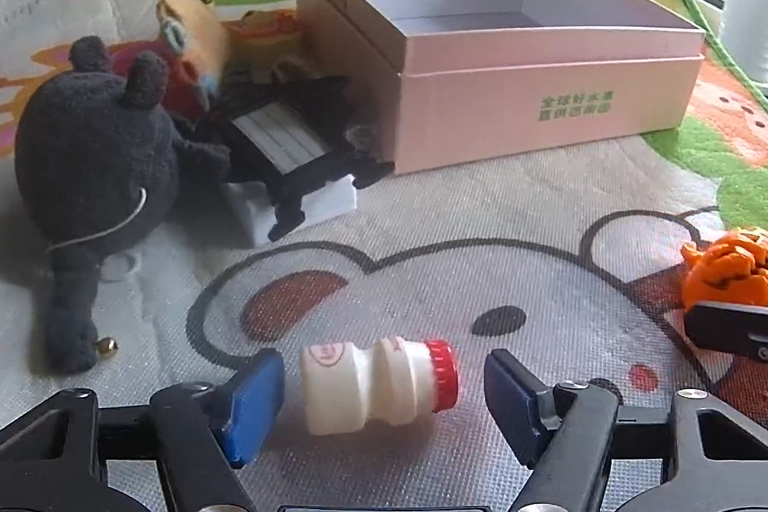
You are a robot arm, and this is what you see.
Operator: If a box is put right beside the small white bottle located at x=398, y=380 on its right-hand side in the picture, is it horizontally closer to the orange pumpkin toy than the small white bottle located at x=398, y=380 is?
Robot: yes
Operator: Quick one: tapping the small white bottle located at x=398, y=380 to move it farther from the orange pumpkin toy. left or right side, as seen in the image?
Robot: right
